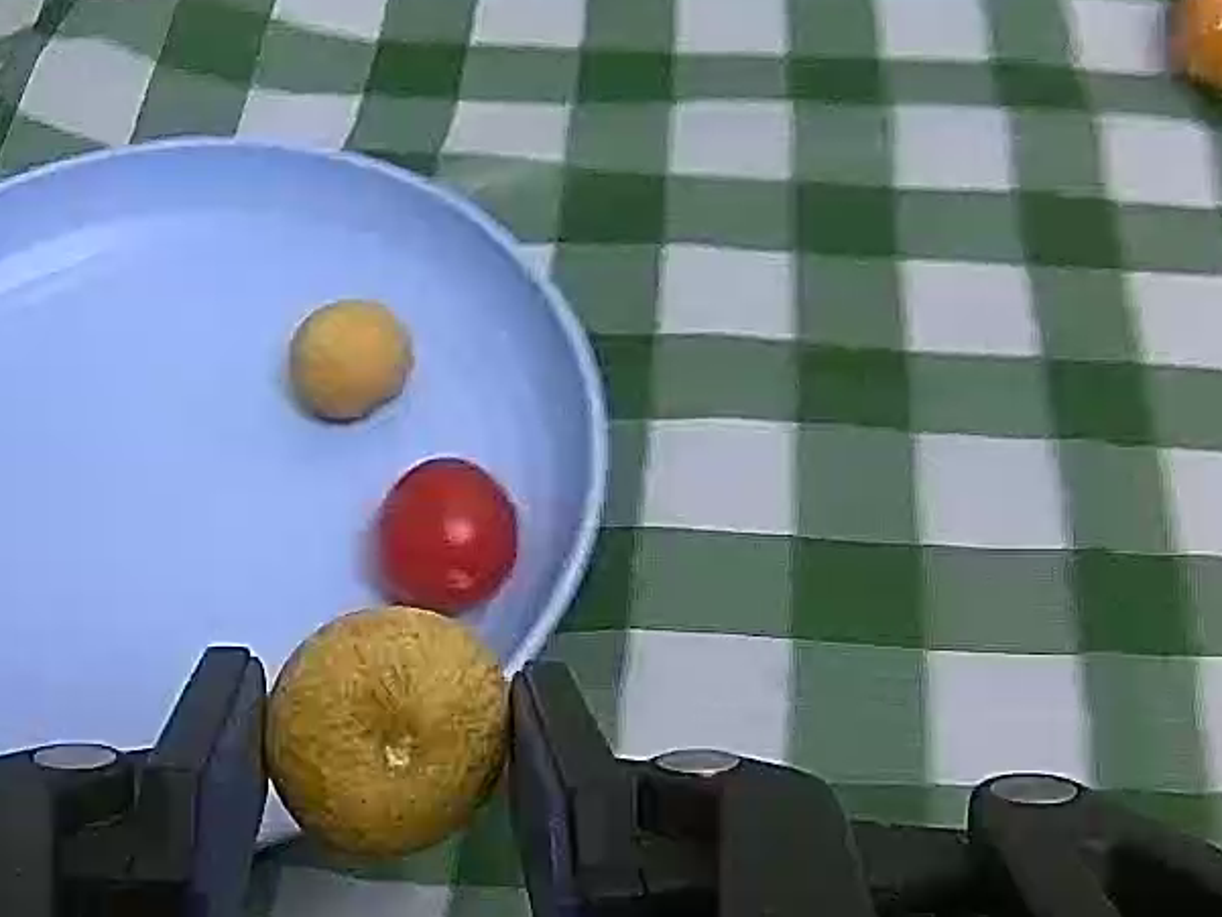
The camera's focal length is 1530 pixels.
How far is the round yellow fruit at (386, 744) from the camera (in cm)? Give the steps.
Physical span ≈ 2.3 cm
Opposite edges: (386, 608), (386, 854)
Apparent span = 854 - 608 = 246 px
Depth = focal length * physical span / apparent span = 1530 * 2.3 / 246 = 14.3 cm
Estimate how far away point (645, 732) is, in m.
0.289
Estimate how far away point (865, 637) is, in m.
0.297
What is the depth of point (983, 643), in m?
0.293
